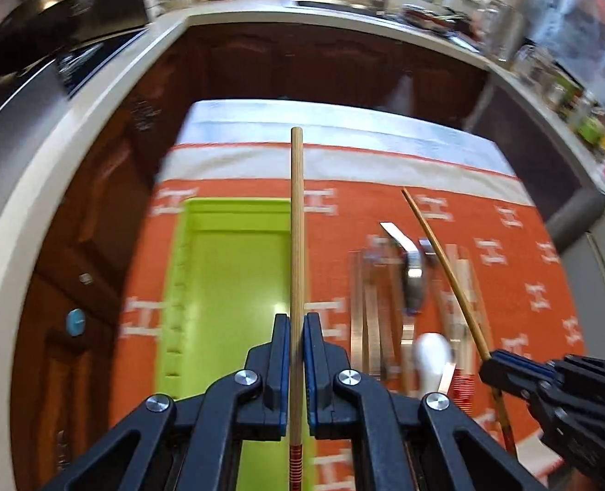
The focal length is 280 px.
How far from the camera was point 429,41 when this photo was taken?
70.9 centimetres

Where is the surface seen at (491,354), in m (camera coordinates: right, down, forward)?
(0.123, 0.069, 0.143)

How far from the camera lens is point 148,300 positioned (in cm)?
25.4

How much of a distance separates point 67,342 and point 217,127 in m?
0.395

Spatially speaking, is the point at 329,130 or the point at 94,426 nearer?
the point at 94,426

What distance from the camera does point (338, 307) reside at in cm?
28.0

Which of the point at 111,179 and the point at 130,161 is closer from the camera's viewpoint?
the point at 111,179

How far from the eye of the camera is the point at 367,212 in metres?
0.351

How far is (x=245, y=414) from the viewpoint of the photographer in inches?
2.61

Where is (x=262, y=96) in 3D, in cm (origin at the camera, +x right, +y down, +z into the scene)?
(-13.4, -52.2, 88.7)

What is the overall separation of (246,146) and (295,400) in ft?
1.200

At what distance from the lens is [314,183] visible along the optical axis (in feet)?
1.200

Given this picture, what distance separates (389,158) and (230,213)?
0.271 m

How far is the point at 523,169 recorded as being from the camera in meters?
0.707

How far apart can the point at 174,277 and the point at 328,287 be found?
0.152 meters

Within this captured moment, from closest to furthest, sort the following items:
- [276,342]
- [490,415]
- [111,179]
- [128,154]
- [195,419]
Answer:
[195,419] → [276,342] → [490,415] → [111,179] → [128,154]

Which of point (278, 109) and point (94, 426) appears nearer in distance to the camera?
point (94, 426)

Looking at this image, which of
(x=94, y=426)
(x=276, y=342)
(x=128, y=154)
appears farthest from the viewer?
(x=128, y=154)

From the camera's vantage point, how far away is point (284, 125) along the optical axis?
437 millimetres

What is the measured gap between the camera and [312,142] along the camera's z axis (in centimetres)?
41.8

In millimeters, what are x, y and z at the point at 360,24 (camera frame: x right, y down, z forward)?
(190, -692, 675)

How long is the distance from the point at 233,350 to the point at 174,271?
3.54 inches

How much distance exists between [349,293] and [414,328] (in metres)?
0.080
